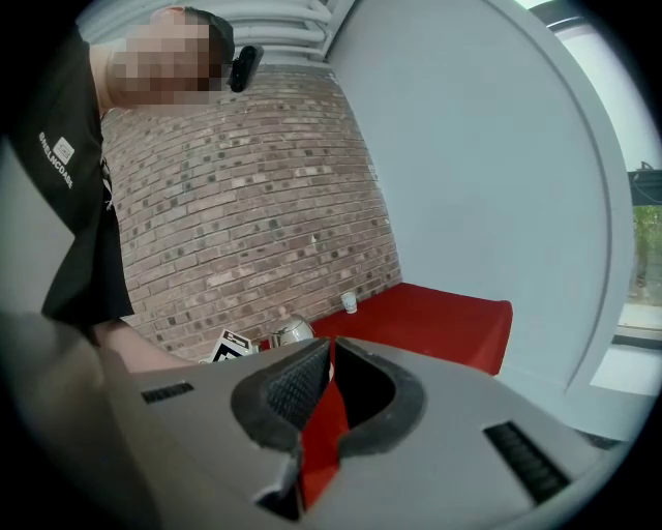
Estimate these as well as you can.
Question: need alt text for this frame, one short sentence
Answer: Fisheye view past a gripper towards a red surface by a brick wall, with a person standing on the left.

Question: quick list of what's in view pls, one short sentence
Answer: A person in a black T-shirt and cap, a brick wall, a red-covered surface, a white cup, a shiny metal vessel, a window and the gripper.

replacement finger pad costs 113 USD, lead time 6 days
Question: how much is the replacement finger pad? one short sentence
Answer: The replacement finger pad costs 113 USD.

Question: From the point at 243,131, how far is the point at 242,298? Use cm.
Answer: 85.8 centimeters

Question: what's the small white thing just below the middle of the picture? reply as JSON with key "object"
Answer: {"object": "paper cup"}

